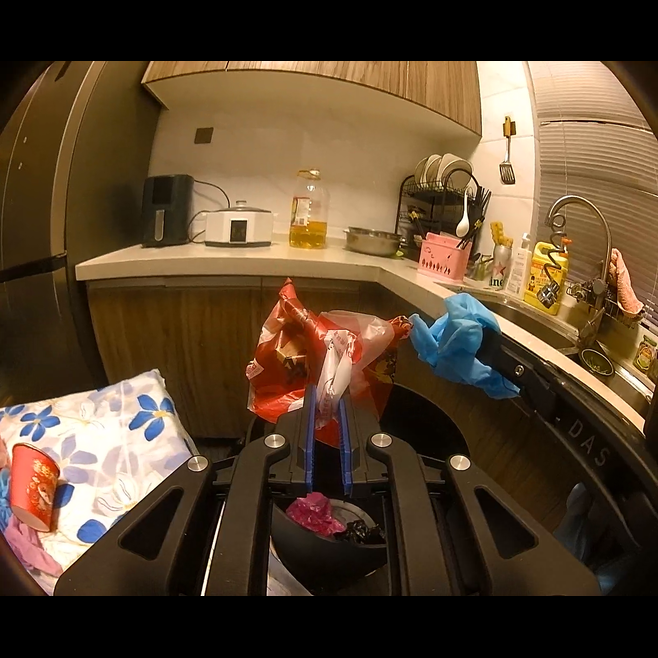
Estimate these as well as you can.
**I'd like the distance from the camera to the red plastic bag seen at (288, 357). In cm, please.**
12.7 cm

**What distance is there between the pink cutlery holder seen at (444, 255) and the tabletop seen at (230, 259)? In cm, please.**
61.1 cm

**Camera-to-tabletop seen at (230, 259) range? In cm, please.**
62.6 cm

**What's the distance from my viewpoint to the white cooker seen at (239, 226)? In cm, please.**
80.5 cm

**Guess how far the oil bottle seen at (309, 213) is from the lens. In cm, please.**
93.8 cm

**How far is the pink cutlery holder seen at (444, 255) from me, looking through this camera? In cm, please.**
68.0 cm

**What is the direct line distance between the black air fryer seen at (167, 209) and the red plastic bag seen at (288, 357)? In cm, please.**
99.8 cm

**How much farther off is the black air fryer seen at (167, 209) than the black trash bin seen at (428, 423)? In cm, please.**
47.5 cm

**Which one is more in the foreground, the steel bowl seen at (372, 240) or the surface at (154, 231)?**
the surface at (154, 231)

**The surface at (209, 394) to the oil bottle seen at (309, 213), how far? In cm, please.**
77.6 cm

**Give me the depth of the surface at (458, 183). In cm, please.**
86.0 cm

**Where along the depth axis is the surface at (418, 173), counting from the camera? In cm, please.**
97.4 cm

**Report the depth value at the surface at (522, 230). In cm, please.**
71.7 cm

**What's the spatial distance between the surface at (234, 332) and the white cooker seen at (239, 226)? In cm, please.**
38.3 cm

